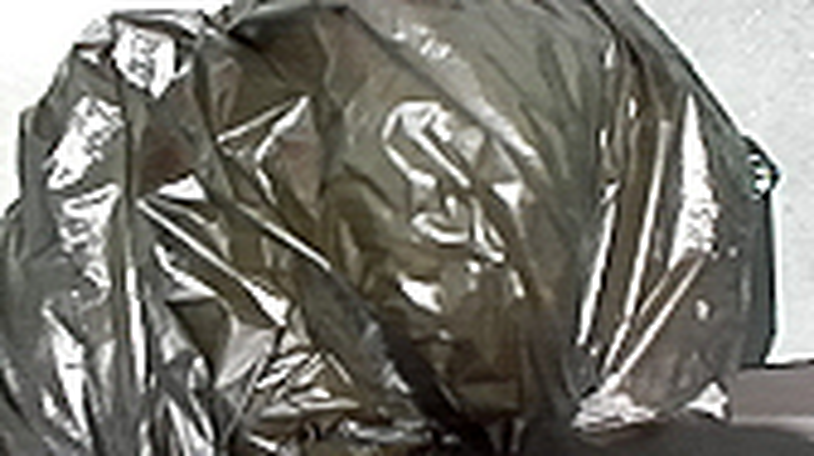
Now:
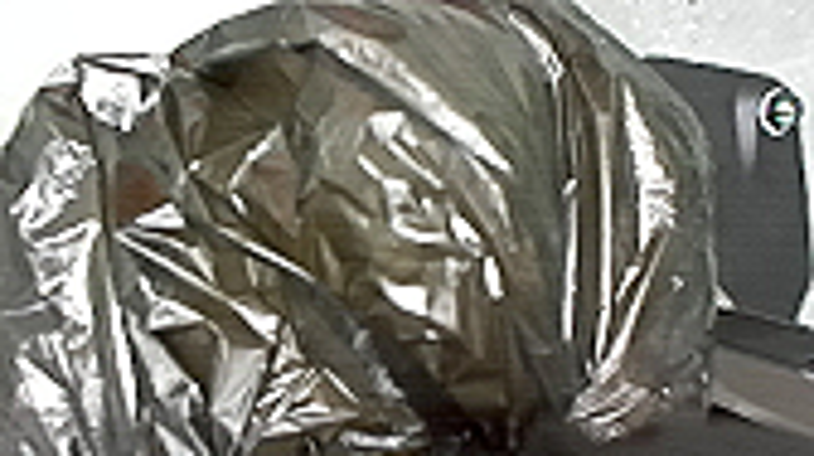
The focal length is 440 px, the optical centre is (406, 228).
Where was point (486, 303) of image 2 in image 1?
moved
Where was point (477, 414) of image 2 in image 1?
moved
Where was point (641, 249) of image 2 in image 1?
moved
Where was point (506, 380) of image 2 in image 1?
moved
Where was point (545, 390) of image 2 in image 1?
moved
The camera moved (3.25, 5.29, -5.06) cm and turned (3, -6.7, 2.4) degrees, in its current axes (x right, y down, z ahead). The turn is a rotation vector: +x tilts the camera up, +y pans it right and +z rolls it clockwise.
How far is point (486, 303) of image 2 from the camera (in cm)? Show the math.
In image 1: it moved, so can't triangulate
Depth ≈ 11.9 cm
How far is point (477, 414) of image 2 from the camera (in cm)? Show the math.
In image 1: it moved, so can't triangulate
Depth ≈ 12.5 cm
